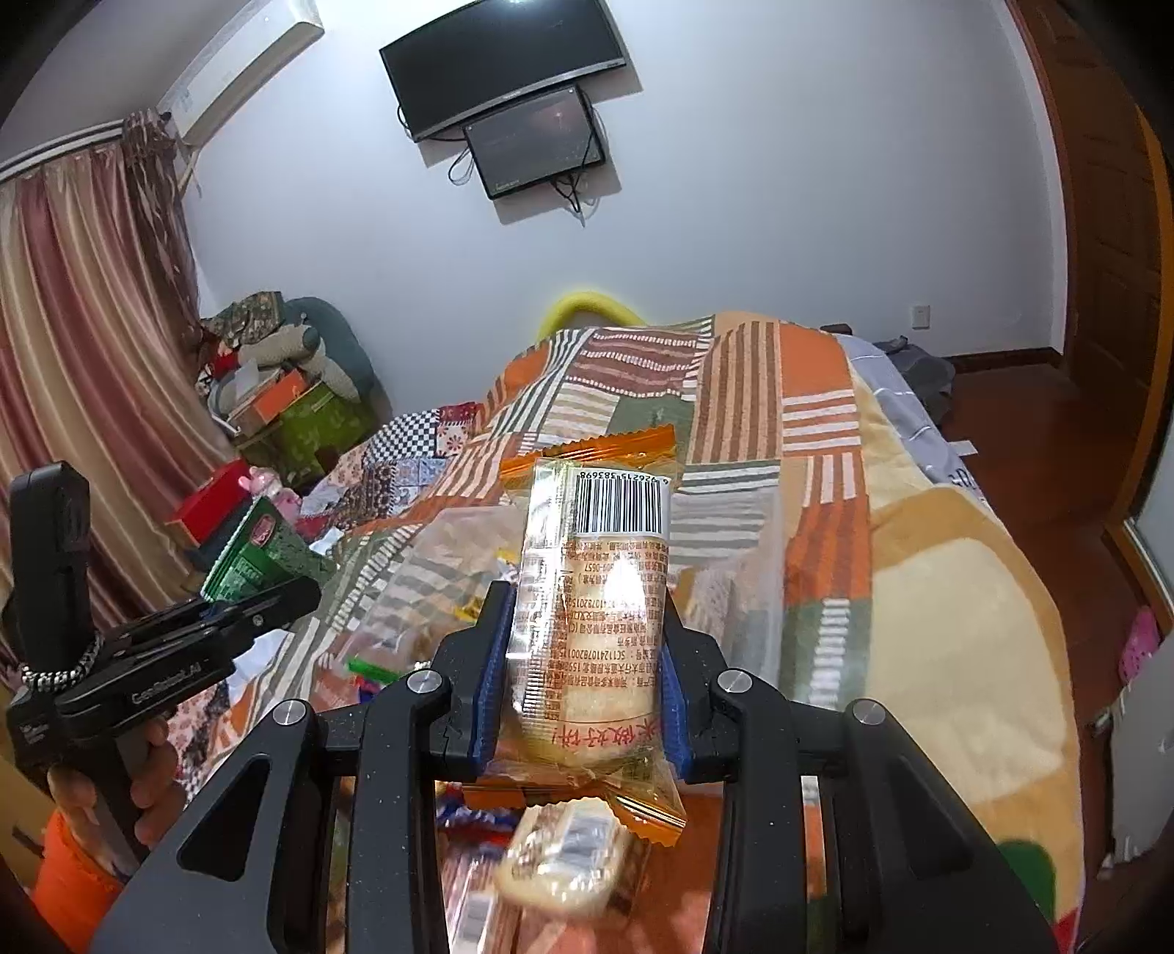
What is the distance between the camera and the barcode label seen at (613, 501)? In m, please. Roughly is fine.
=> 0.11
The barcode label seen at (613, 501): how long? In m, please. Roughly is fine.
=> 0.02
